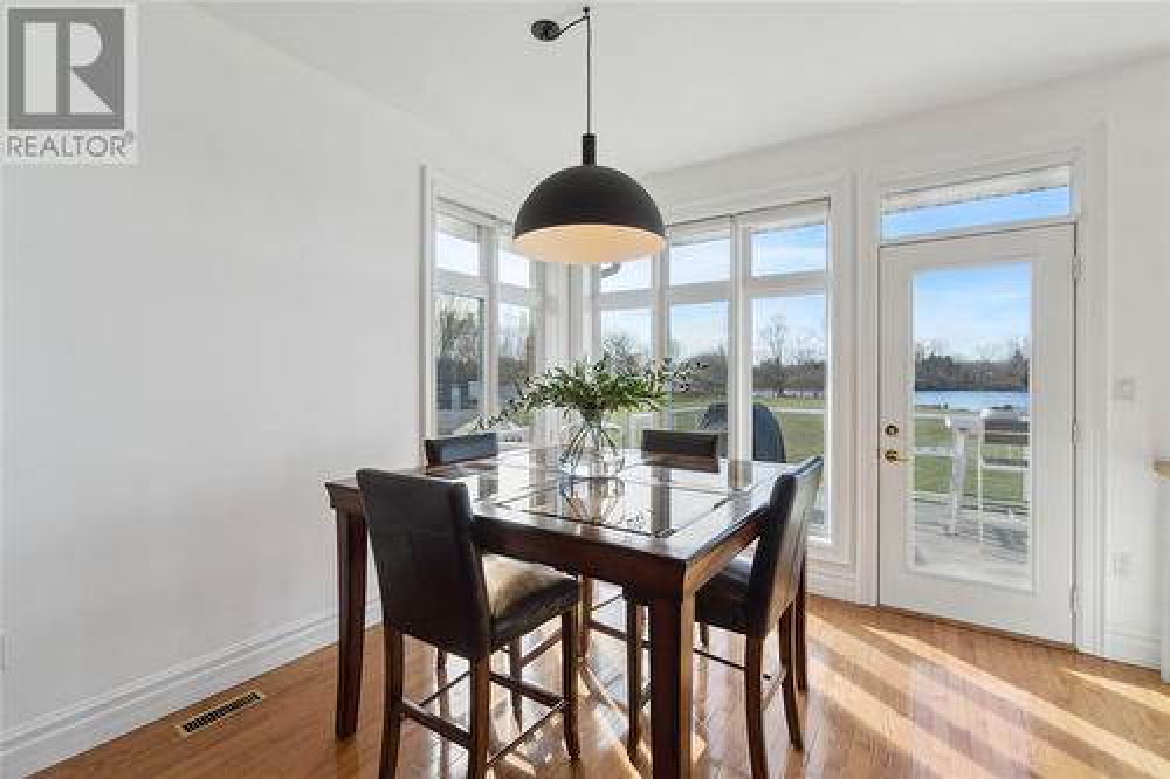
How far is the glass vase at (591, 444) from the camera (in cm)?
219.5
